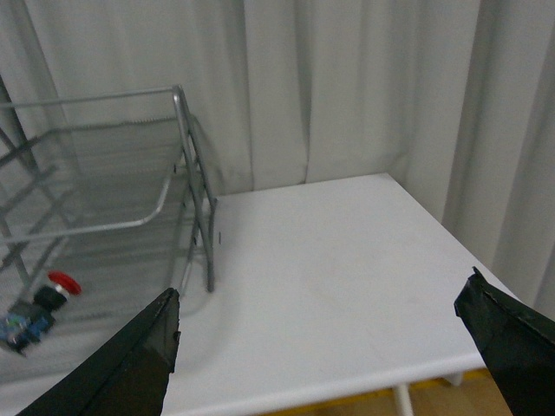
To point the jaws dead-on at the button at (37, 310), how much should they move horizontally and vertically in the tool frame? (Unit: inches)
Aiming the tool tip at the button at (37, 310) without moving forward requires 9.7 in left and 7.3 in down.

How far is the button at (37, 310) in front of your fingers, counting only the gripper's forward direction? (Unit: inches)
Ignoring sideways offset, the button at (37, 310) is ahead of the fingertips along the approach axis by 6.6 in.

